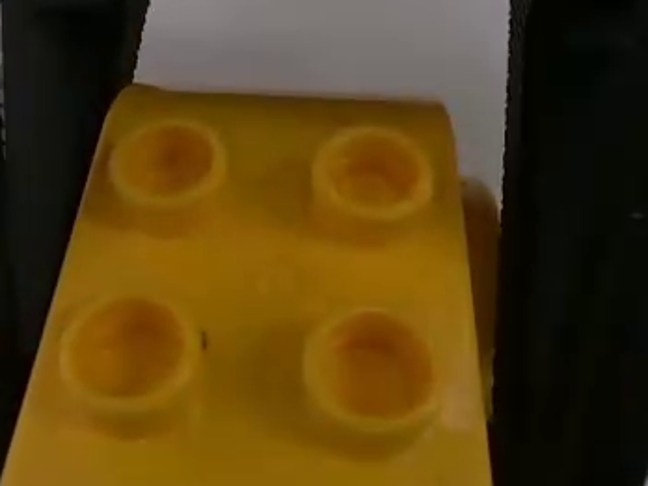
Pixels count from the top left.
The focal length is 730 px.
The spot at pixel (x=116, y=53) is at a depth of 8.9 cm.
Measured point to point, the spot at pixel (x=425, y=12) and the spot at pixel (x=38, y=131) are 11.0 cm apart.
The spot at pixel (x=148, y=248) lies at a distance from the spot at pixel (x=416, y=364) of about 2.3 cm.
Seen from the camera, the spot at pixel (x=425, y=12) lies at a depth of 16.6 cm.
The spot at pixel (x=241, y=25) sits 16.2 cm from the camera.
